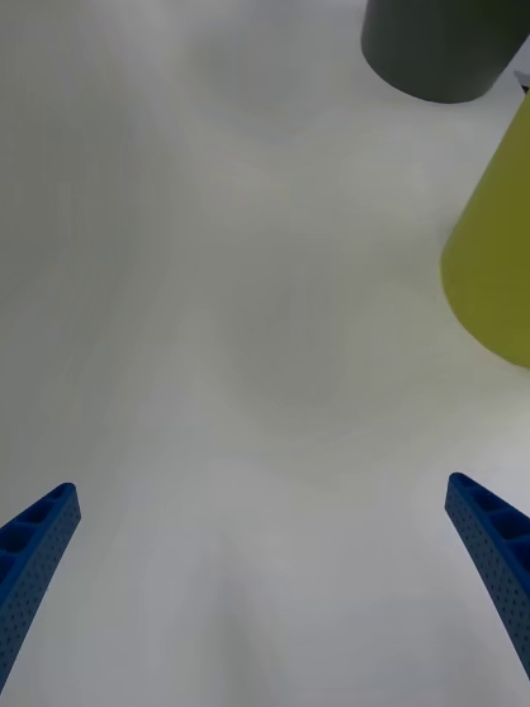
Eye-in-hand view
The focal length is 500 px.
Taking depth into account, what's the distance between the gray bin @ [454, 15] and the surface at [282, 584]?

19.5 inches or so.

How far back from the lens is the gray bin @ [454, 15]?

The depth is 17.4 inches.

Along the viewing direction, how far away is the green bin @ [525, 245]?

Depth: 12.3 inches.

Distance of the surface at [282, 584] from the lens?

Looks like 12.4 inches.

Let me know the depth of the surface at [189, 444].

Close to 13.5 inches.

